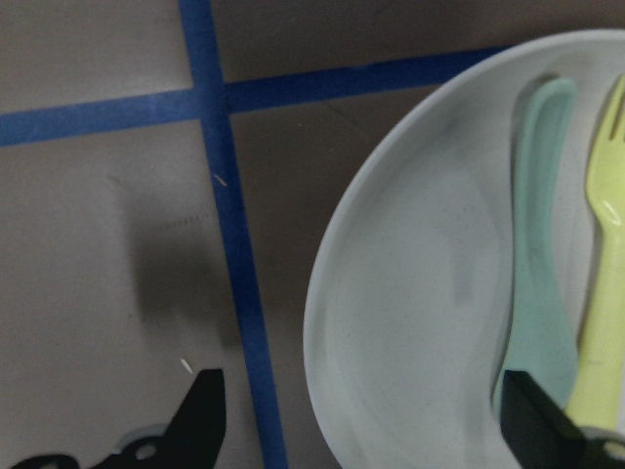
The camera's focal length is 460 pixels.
<question>Give me the depth of the spot at (123, 107). I need it in centimetres. Number only.</question>
<answer>15.9</answer>
<question>How much distance separates the camera from the spot at (36, 273), in centimetres? Number only.</question>
<answer>17.1</answer>
<question>How much deeper does the spot at (356, 340) sit in the image than the spot at (30, 92), in centimetres? Number only.</question>
<answer>3.9</answer>
<question>Kindly provide the distance between the spot at (36, 273) and the spot at (30, 92). I need it in centimetres. Number only.</question>
<answer>6.6</answer>
<question>How far is the spot at (28, 75) from where the picture was taken, in centimetres? Number only.</question>
<answer>15.2</answer>
